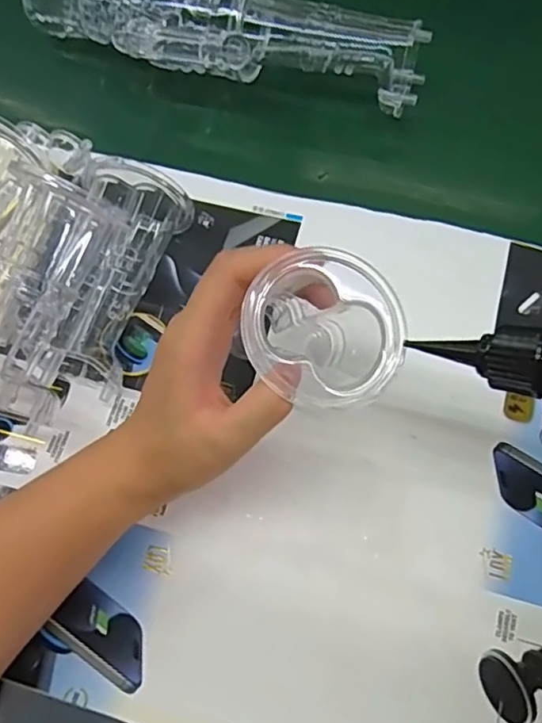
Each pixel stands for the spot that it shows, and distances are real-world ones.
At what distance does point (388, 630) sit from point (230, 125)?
0.361 metres

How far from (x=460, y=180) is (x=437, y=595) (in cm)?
49.8

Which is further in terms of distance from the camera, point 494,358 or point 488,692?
point 488,692

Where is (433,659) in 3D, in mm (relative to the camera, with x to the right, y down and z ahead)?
(87, 160, 321)

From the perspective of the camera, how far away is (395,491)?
34.9cm

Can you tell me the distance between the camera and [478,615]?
1.071 feet

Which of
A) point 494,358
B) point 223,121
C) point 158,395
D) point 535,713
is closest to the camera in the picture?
point 494,358

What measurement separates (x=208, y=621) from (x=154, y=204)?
0.247 metres

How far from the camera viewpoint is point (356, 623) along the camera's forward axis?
0.327 m

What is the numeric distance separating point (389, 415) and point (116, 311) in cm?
17.8

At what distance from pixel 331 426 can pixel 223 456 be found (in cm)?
10.6

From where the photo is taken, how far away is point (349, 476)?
34.8 centimetres

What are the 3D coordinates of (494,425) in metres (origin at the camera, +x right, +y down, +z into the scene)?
(0.134, 0.038, 0.359)

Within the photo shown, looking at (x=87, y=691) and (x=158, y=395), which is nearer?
(x=158, y=395)

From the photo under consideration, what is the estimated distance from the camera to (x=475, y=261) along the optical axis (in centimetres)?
40.8

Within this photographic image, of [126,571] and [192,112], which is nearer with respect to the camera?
[126,571]

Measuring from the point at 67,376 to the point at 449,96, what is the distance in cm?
50.7

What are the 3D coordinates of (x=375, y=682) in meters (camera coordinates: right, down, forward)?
(0.056, 0.171, 0.318)

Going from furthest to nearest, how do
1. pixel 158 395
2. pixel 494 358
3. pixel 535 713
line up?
pixel 535 713
pixel 158 395
pixel 494 358

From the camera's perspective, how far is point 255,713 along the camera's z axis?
312 millimetres

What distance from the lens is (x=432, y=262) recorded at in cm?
41.9

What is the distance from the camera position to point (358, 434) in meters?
0.358

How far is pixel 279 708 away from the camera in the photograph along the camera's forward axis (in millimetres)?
313
